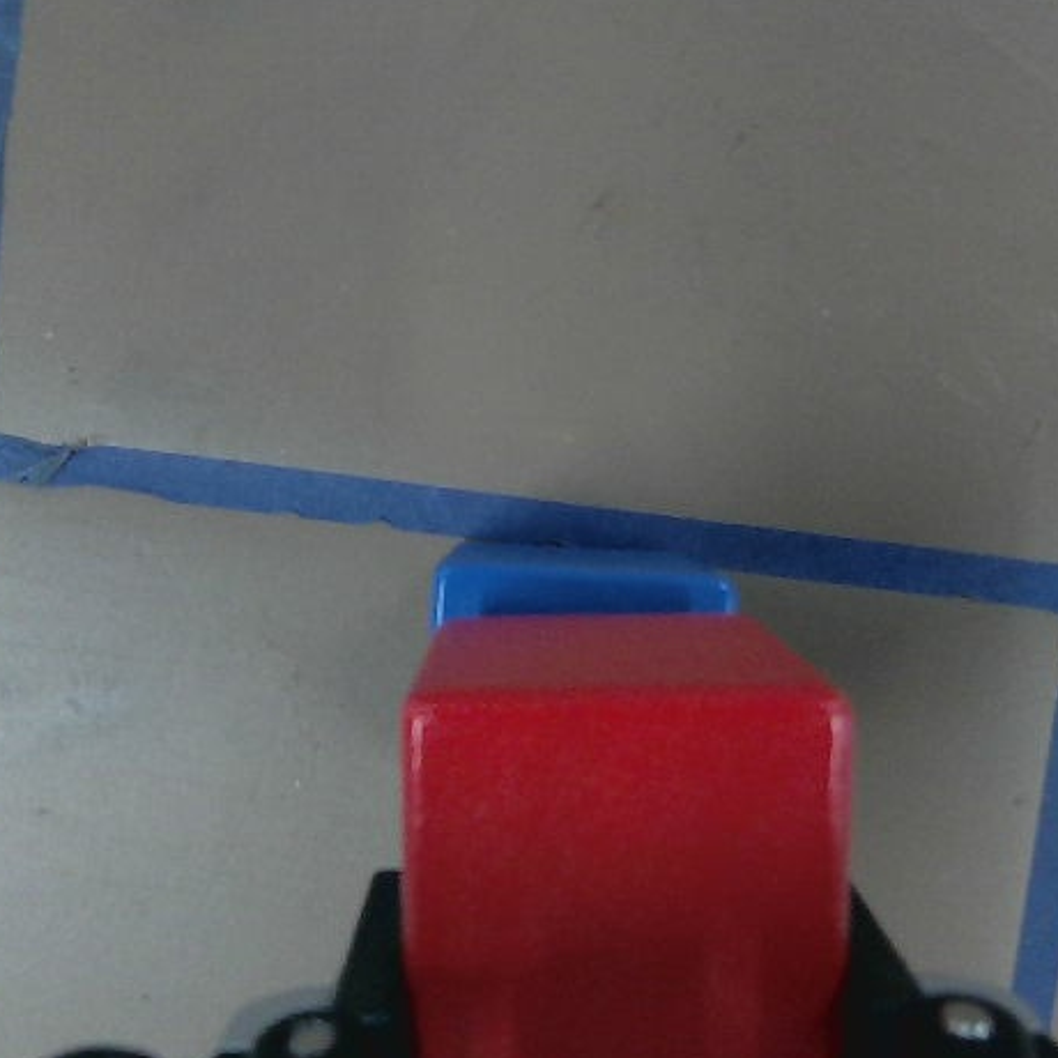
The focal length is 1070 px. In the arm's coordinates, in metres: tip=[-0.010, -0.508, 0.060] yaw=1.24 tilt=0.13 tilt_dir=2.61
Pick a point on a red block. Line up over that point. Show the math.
Red block: pixel (624, 838)
Where the gripper would land: (603, 923)
Gap right in the image ≈ -0.001 m
Gap up in the image ≈ 0.024 m
Image right, in the arm's axes = (cos(yaw), sin(yaw)) = (cos(1.24), sin(1.24)) = (0.325, 0.946)
Image up, in the arm's axes = (-sin(yaw), cos(yaw)) = (-0.946, 0.325)
Move = gap right × image right + gap up × image up = -0.001 × (0.325, 0.946) + 0.024 × (-0.946, 0.325) = (-0.023, 0.007) m
Target = tip + move = (-0.010, -0.508) + (-0.023, 0.007) = (-0.033, -0.501) m
Length of the move = √((-0.023)² + 0.007²) = 0.024 m
Lined up already (within 0.02 m)? 0.024 ≥ 0.02, so no
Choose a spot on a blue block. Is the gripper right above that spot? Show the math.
Blue block: pixel (580, 585)
Where the gripper would land: (603, 923)
Gap right in the image ≈ -0.001 m
Gap up in the image ≈ 0.050 m
Image right, in the arm's axes = (cos(yaw), sin(yaw)) = (cos(1.24), sin(1.24)) = (0.325, 0.946)
Image up, in the arm's axes = (-sin(yaw), cos(yaw)) = (-0.946, 0.325)
Move = gap right × image right + gap up × image up = -0.001 × (0.325, 0.946) + 0.050 × (-0.946, 0.325) = (-0.048, 0.015) m
Target = tip + move = (-0.010, -0.508) + (-0.048, 0.015) = (-0.058, -0.493) m
Length of the move = √((-0.048)² + 0.015²) = 0.050 m
Lined up (within 0.02 m)? 0.050 ≥ 0.02, so no
